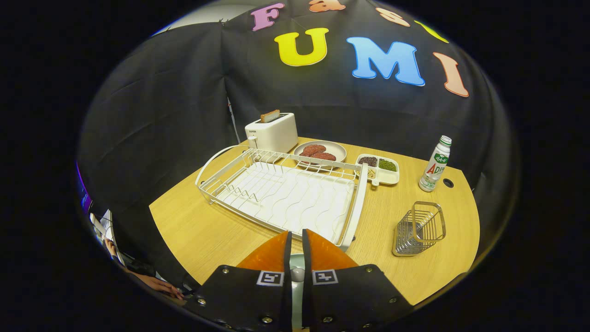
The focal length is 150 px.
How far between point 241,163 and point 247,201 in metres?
0.226

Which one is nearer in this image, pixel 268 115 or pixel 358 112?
pixel 268 115

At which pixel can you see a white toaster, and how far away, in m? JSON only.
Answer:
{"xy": [272, 131], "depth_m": 0.477}

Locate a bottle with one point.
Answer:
(436, 163)

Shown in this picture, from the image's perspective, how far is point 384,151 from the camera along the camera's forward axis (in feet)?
1.925

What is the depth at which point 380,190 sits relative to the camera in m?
0.390

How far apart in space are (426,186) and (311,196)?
0.362 metres

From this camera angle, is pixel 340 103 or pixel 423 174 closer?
pixel 423 174

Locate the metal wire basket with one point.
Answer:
(419, 228)

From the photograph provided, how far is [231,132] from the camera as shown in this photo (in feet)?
3.067

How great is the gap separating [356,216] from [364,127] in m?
0.606

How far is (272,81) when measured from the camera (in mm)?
682

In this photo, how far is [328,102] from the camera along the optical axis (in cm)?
65.4

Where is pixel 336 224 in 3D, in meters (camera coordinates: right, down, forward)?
(0.079, 0.129, 0.300)

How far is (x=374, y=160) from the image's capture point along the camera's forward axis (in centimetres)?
50.0

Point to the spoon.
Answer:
(297, 275)

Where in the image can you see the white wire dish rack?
[209, 183]

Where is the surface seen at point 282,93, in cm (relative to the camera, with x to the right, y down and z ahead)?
(-9.4, -48.6, 71.5)

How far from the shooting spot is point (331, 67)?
525 millimetres

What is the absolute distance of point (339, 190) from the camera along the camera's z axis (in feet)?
1.269

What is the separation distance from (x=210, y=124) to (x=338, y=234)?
92.1 cm

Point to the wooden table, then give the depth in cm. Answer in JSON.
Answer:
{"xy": [203, 230], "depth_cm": 29.9}

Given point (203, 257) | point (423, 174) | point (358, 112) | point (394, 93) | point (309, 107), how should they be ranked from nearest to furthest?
point (203, 257) < point (423, 174) < point (394, 93) < point (358, 112) < point (309, 107)
